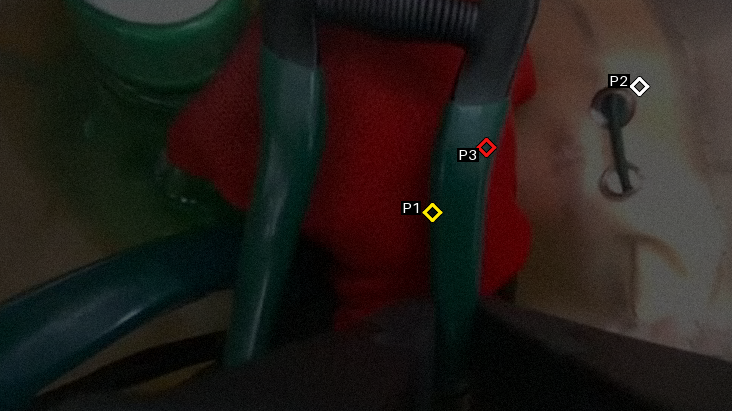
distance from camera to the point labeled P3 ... 8.3 centimeters.
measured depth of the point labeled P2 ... 10.6 centimeters.
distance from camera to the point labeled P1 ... 8.7 centimeters.
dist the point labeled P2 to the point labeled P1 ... 6.0 centimeters.
